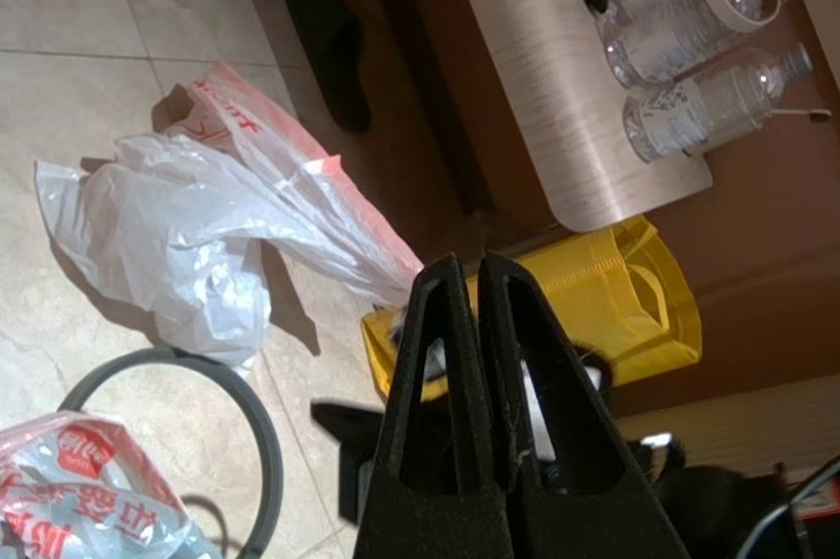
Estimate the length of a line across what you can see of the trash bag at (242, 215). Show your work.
Actual size ≈ 23.8 cm
Endpoints: (132, 303), (324, 151)
Size in pixels = √((324 - 132)² + (303 - 151)²) = 245 px
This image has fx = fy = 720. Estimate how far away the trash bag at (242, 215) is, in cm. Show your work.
Depth = focal length × actual size / size in pixels = 720 × 23.8 / 245 = 69.9 cm
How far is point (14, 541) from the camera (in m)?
0.359
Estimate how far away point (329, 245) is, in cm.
71.3
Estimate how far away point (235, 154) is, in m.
0.717
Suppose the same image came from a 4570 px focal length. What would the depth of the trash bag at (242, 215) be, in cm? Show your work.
Depth = focal length × actual size / size in pixels = 4570 × 23.8 / 245 = 443.9 cm
